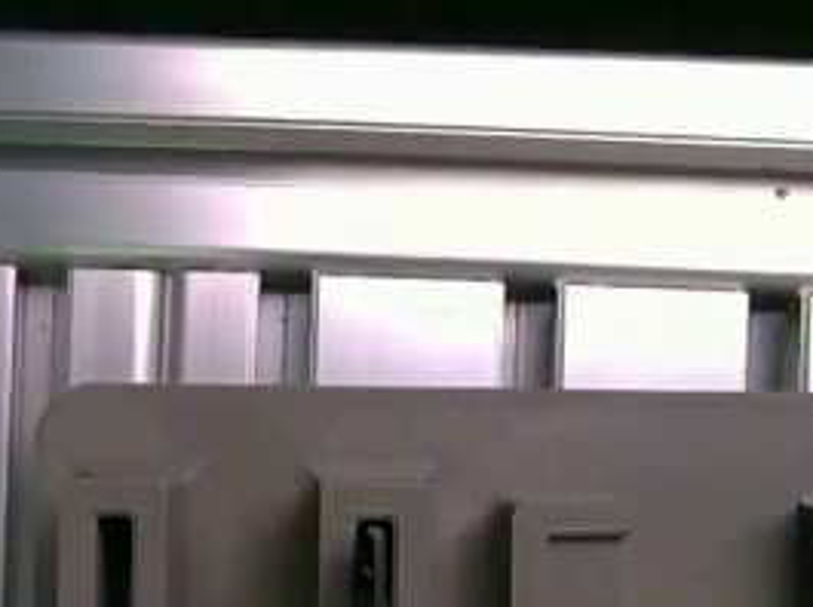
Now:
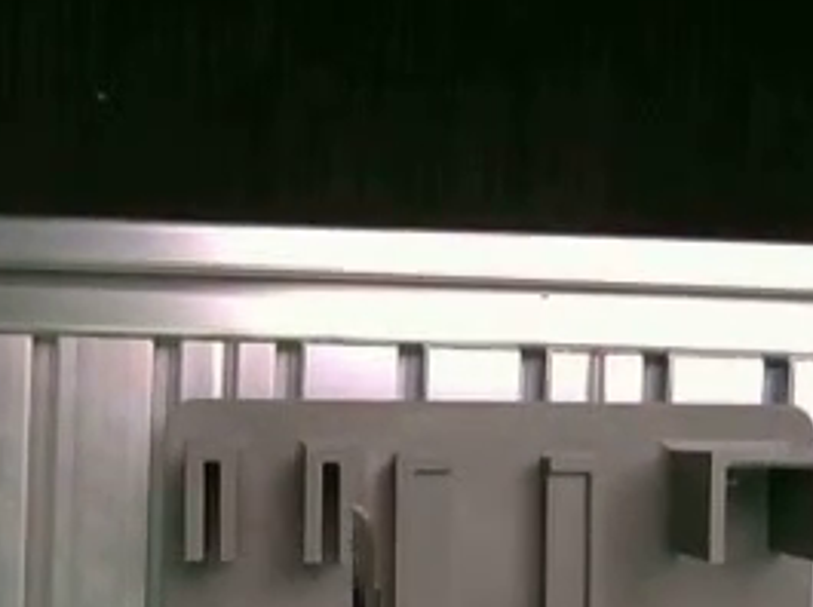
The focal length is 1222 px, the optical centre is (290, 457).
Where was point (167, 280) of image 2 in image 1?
[46, 155]
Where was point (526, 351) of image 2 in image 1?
[757, 291]
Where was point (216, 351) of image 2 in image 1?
[140, 288]
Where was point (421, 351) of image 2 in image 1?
[550, 290]
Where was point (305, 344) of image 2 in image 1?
[317, 276]
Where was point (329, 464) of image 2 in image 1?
[372, 520]
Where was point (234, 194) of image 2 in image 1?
hidden
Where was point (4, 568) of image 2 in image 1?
out of view
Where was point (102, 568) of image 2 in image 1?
out of view
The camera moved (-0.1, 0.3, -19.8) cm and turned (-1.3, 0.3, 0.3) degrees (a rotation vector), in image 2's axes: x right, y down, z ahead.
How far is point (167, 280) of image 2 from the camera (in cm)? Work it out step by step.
In image 1: (46, 155)
Lens distortion: small
With the camera's turn undone = (46, 155) rotated by (1.3, -0.3, -0.3) degrees = (36, 126)
Shift in y = 126 - 280 = -154 px
Pixels from centre = 126 - 457 = -331 px
Depth = (focal length × move down - pixels from centre × move ahead) / shift = (1222 × 0.3 - (-331) × (-19.8)) / (-154) = (366.6 - 6553.8) / (-154) = -6187.2 / (-154) = 40.2 cm
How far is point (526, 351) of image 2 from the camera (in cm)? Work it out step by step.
In image 1: (757, 291)
Lens distortion: small
With the camera's turn undone = (757, 291) rotated by (1.3, -0.3, -0.3) degrees = (750, 261)
Shift in x = 750 - 526 = 224 px
Pixels from centre = 750 - 290 = 460 px
Depth = (focal length × move right - pixels from centre × move ahead) / shift = (1222 × (-0.1) - 460 × (-19.8)) / 224 = (-122.2 - (-9108)) / 224 = 8985.8 / 224 = 40.1 cm
